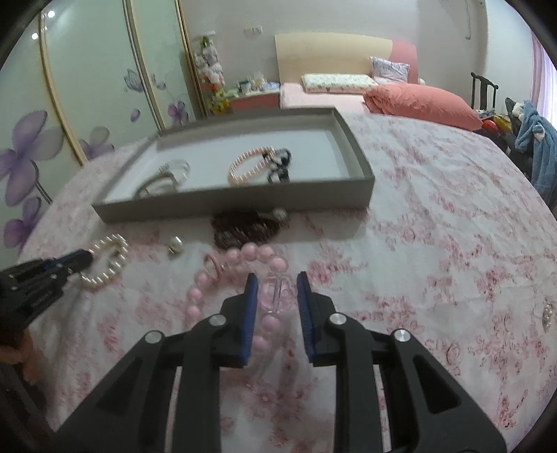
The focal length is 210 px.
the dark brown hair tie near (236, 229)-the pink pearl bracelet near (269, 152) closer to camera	the dark brown hair tie
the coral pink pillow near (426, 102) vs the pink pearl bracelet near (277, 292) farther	the coral pink pillow
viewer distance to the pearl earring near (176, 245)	17.1 cm
